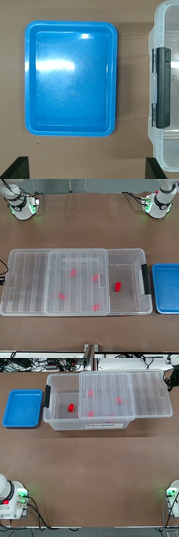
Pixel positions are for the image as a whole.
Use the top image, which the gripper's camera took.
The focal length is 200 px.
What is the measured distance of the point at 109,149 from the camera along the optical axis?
61.0 cm

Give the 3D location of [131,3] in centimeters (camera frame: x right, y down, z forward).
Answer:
(12.4, -25.5, 58.5)

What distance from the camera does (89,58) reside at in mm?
598

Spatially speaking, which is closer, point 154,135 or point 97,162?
point 154,135

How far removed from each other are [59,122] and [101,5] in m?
0.370

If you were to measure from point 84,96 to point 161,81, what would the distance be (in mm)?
254

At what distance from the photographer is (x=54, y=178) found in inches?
24.43

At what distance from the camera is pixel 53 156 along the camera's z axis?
61.7 cm

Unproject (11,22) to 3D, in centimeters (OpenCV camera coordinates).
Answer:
(-22.9, -19.9, 60.0)

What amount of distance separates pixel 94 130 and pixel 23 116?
223 millimetres

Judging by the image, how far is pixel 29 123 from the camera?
1.932 feet

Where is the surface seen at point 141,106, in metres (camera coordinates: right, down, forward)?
(0.160, 0.052, 0.600)

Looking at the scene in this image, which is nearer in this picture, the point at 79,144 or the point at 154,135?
the point at 154,135

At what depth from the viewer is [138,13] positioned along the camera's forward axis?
1.921 ft

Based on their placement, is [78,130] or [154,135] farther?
[78,130]

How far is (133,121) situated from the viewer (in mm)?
603

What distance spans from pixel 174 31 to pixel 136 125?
0.306 m

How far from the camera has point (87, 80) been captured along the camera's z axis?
60.1 cm

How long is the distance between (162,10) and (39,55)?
36.4 cm

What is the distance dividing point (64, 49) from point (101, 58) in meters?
0.113

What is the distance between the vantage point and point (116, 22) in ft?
1.934
